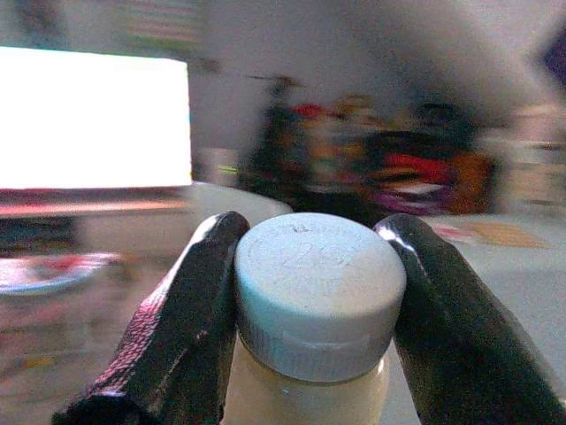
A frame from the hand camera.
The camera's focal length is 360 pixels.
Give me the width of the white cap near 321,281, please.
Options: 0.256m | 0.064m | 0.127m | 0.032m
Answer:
0.032m
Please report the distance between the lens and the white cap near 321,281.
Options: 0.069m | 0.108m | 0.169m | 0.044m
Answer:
0.069m
